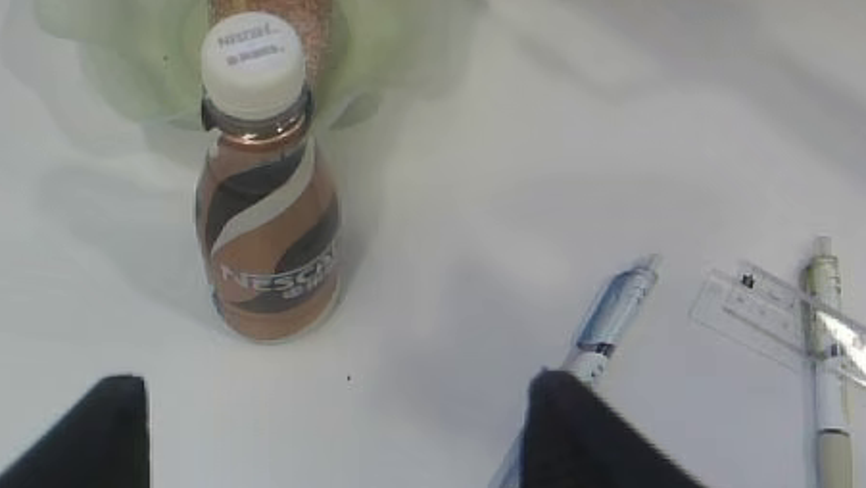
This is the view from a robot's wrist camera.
<question>If we moved the bottle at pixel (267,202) instead of the camera, which way sideways would it need to go to be horizontally centred in the photo?</question>
<answer>Right</answer>
<question>Picture the gripper moving 390 millimetres forward the way it points: would its fingertips end up past the bottle? Answer yes or no.</question>
<answer>Yes</answer>
